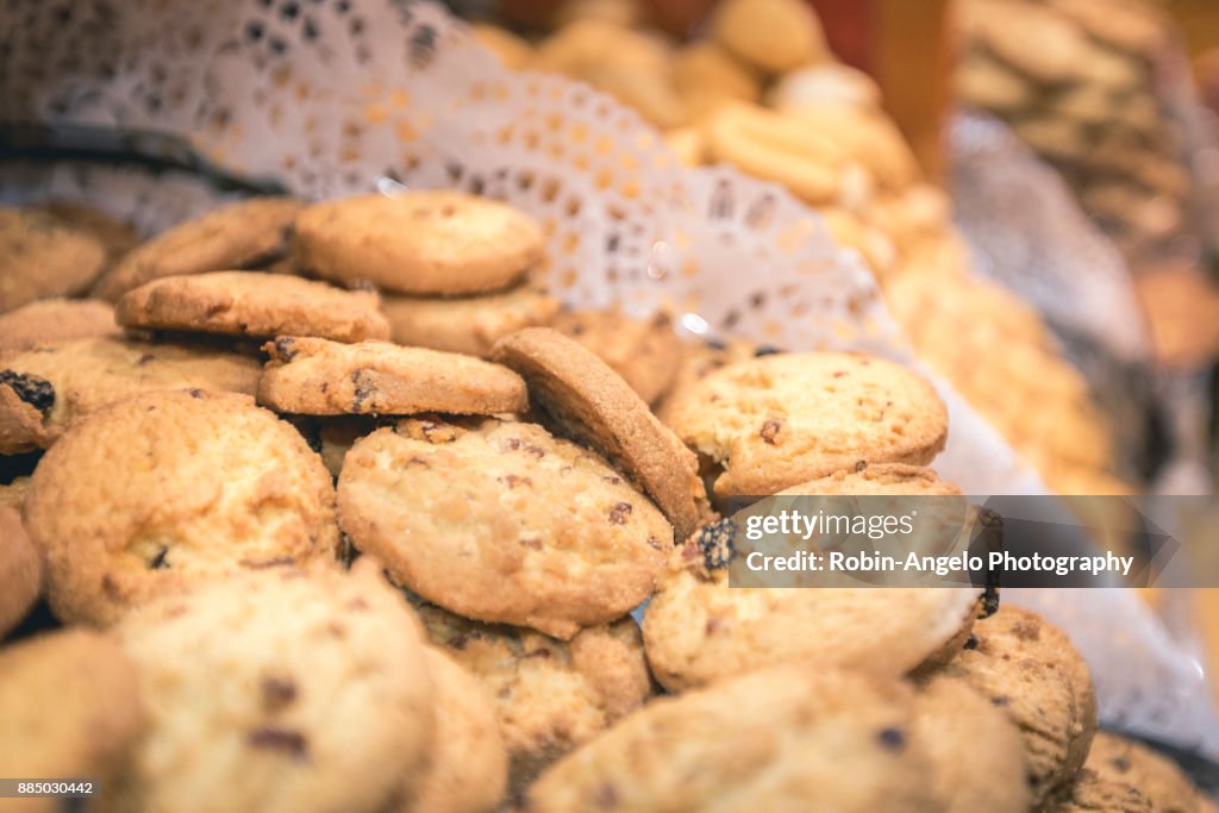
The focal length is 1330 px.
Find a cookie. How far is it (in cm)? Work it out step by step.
Pixel: (502, 523)
Endpoints: (342, 474), (658, 569)
Size in pixels = √((658 - 342)² + (569 - 474)²) = 330 px
Actual size ≈ 5.8 cm
Depth = focal length × actual size / size in pixels = 1330 × 5.8 / 330 = 23.4 cm
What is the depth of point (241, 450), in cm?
23.6
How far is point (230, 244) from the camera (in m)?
0.293
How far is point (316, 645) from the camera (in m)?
0.192
